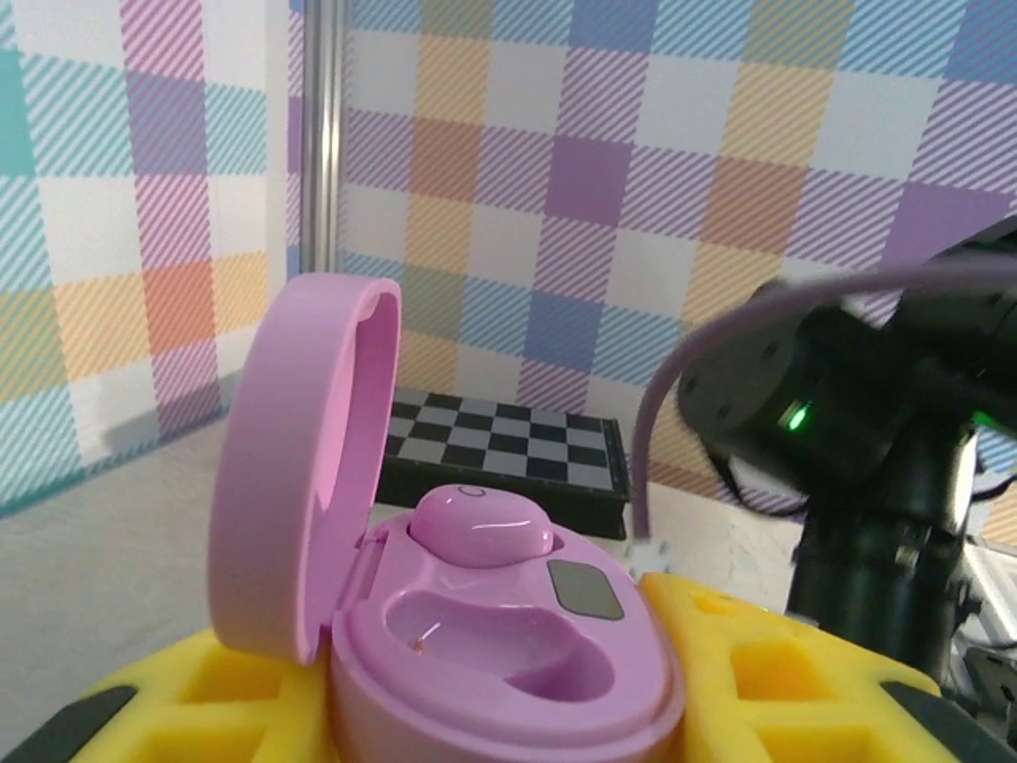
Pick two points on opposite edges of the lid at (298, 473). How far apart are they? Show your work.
Actual span ~ 3.8 cm
Edge pixels: (262, 653), (338, 276)
Apparent span = sqrt((338 - 262)**2 + (653 - 276)**2) = 385 px
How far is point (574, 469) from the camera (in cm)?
59.5
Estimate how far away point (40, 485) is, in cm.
54.7
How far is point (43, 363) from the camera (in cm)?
52.7
